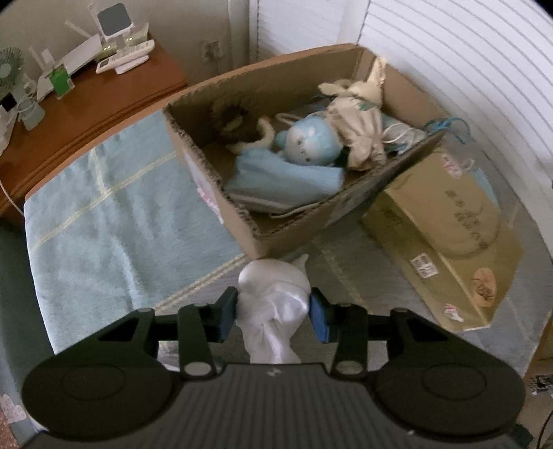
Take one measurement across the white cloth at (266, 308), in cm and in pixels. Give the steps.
Real size ≈ 3.7 cm
Edge pixels: (236, 308), (308, 310)
Apparent size = √((308 - 236)² + (310 - 308)²) = 72 px
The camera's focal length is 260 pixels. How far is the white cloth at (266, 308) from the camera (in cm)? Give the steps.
Distance = focal length × real size / apparent size = 260 × 3.7 / 72 = 13.4 cm
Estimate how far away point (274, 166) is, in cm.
18.1
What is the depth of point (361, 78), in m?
0.25
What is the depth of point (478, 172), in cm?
20.3
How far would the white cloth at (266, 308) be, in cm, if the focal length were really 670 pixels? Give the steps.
Distance = focal length × real size / apparent size = 670 × 3.7 / 72 = 34.4 cm
